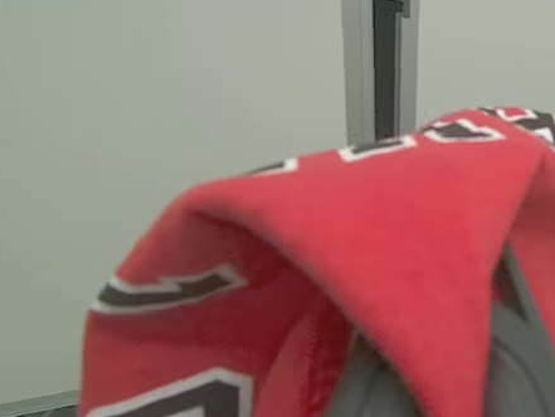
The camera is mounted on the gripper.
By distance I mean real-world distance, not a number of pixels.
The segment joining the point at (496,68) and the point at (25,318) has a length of 555 millimetres.
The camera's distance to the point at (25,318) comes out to 719 millimetres.
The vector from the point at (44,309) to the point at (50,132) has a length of 193 millimetres.
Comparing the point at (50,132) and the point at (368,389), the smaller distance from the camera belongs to the point at (368,389).
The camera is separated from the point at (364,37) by 616 millimetres.
